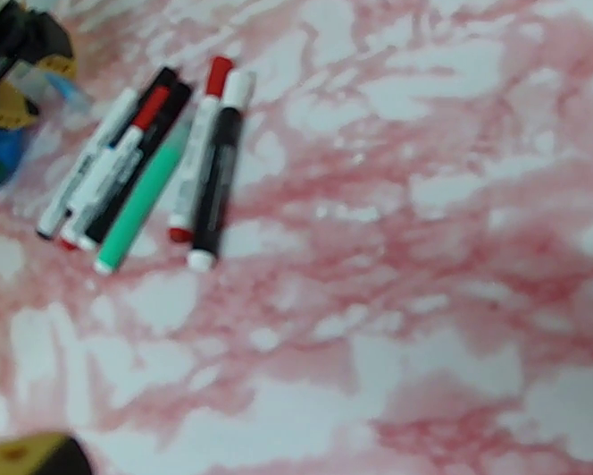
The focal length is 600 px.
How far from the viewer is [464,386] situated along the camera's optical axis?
248mm

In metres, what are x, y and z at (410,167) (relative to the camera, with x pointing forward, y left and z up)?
(0.312, -0.060, 0.037)

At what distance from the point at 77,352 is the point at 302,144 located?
0.210 meters

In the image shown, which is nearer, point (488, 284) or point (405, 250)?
point (488, 284)

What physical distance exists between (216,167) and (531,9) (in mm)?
215

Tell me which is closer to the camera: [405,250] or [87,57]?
[405,250]

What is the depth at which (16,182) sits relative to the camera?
54.1 centimetres

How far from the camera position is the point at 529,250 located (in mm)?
258

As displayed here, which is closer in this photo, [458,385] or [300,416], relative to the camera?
[458,385]

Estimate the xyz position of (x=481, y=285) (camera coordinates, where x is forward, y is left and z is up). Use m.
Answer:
(0.264, -0.084, -0.023)

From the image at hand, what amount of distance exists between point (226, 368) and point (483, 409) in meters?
0.141

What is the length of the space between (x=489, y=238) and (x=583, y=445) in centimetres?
10.8

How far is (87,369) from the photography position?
37.5 centimetres

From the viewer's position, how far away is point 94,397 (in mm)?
362

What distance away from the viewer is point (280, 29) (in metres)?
0.422

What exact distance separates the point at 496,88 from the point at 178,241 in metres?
0.210

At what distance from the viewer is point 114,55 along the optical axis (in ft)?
1.785

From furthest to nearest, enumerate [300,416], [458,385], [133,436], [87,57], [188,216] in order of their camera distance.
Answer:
1. [87,57]
2. [188,216]
3. [133,436]
4. [300,416]
5. [458,385]

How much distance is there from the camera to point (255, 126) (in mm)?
387

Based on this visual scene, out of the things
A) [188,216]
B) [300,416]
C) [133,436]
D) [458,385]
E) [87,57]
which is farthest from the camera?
[87,57]

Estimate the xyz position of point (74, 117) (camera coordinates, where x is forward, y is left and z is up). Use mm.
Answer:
(531, 213, 110)

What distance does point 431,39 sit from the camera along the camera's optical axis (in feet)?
1.122

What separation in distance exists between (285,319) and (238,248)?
6.0 centimetres
